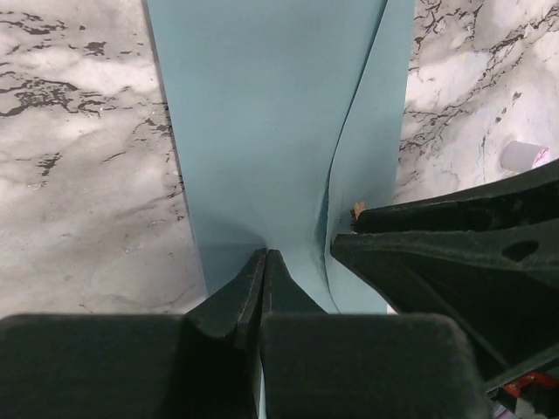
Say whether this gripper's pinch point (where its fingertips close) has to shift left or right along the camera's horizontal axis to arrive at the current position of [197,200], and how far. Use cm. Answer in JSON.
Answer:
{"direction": "left", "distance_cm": 2.5}

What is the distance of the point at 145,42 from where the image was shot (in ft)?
0.334

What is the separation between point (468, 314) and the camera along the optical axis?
0.120 meters

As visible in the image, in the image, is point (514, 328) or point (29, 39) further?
point (514, 328)

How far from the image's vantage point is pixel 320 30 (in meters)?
0.129

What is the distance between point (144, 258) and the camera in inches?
4.97

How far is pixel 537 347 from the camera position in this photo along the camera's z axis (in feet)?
0.346

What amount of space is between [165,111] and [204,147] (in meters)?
0.018

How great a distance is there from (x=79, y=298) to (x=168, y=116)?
2.77 inches

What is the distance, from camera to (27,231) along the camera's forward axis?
10.3cm

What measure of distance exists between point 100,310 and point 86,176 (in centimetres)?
5.1

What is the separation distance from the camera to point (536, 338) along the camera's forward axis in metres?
0.105

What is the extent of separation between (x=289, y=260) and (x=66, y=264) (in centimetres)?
9.0

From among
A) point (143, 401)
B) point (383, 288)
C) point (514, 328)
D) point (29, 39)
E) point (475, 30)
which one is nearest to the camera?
point (143, 401)

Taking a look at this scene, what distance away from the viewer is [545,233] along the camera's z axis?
0.315 ft

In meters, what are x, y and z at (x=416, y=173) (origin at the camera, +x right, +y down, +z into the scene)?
(0.075, -0.023, 0.192)

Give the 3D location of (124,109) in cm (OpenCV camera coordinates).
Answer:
(-4.9, -3.2, 10.5)

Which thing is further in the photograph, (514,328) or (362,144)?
(362,144)

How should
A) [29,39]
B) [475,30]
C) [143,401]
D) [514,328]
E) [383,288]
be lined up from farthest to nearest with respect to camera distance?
[475,30] → [383,288] → [514,328] → [29,39] → [143,401]

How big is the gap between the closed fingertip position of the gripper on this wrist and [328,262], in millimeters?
41

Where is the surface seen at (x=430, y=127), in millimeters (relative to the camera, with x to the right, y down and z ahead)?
(80, -46, 184)

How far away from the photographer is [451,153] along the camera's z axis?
0.202 meters

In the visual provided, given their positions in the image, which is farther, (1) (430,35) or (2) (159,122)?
(1) (430,35)

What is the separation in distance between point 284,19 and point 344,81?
0.119 ft

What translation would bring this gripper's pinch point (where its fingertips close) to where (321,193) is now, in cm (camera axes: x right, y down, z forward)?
(2.5, -2.8, 0.9)

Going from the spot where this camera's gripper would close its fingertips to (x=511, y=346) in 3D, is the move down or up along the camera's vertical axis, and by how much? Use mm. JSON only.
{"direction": "down", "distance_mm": 25}

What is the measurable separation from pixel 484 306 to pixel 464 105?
0.416 feet
